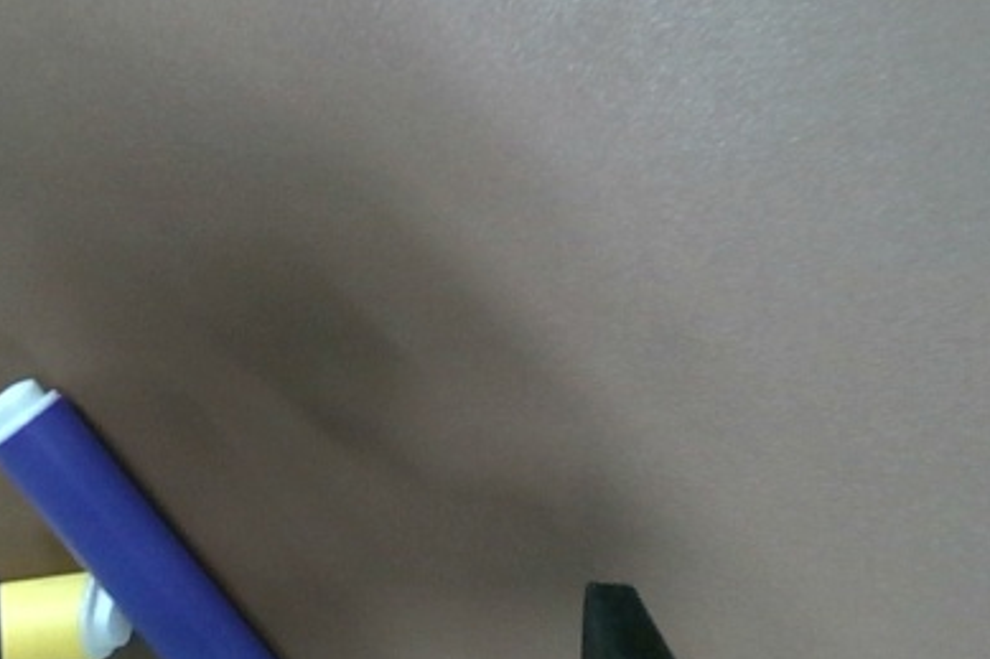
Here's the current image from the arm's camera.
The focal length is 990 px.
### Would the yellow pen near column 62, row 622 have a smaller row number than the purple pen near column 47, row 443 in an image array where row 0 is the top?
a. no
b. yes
a

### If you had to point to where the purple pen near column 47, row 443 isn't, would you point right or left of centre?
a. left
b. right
b

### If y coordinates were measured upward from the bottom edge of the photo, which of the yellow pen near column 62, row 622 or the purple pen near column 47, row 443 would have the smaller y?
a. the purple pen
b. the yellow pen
b

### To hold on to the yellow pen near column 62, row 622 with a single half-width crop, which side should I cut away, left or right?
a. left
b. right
b

